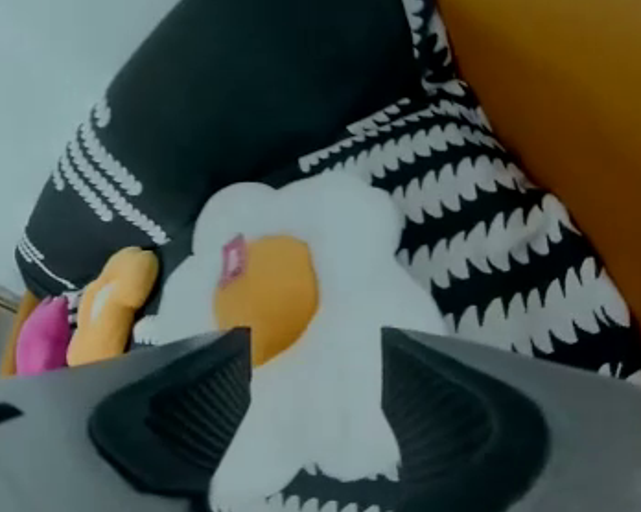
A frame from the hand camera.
> i need the depth for the point at (x=310, y=302)
(in inches)
9.0 in
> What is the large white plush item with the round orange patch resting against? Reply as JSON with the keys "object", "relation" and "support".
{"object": "white plush item with a round orange patch", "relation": "resting against", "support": "black and white patterned cushions"}
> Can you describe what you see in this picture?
Between my two dark gripper fingers is a white plush item with a round orange patch, like a fried egg, lying against black and white cushions, with smaller orange and pink soft items off to the left.
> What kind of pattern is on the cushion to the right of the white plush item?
It has rows of white, jagged, leaf-like shapes on a black background.
> Estimate how far from the lens pixel (x=65, y=76) is. (in inches)
12.8 in
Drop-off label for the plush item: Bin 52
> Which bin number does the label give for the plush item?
Bin 52
